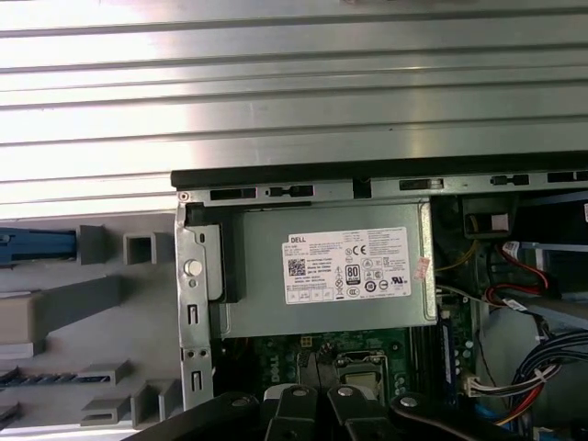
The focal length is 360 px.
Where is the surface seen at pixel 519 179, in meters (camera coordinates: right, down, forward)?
(0.136, -0.027, 0.217)

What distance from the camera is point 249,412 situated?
0.312 ft

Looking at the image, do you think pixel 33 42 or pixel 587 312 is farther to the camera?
pixel 33 42

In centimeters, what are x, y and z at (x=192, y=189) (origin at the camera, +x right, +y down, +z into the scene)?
(-5.9, -2.0, 21.2)

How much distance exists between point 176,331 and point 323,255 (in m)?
0.22

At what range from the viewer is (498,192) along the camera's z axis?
0.714 feet

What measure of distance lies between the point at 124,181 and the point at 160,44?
151 mm

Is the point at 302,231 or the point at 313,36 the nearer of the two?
the point at 302,231

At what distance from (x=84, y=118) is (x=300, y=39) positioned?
24.4 centimetres

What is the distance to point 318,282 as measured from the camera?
221 millimetres

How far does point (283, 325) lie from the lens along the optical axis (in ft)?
0.72

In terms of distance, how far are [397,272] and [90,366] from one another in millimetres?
322

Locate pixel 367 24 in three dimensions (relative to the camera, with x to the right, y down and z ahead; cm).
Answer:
(7.9, -21.6, 38.9)

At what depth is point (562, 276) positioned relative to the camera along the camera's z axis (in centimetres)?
29.2

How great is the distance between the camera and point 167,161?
1.247ft

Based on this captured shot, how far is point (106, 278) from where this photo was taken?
349 mm

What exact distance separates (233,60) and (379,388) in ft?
1.21

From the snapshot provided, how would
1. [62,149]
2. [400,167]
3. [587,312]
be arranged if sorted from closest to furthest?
[400,167] < [587,312] < [62,149]

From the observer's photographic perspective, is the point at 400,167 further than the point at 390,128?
No

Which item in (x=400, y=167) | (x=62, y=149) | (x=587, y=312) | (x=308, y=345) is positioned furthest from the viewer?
(x=62, y=149)

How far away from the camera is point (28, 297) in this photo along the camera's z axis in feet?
0.76

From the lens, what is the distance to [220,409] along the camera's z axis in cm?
9.5

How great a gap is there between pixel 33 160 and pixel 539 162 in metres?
0.45
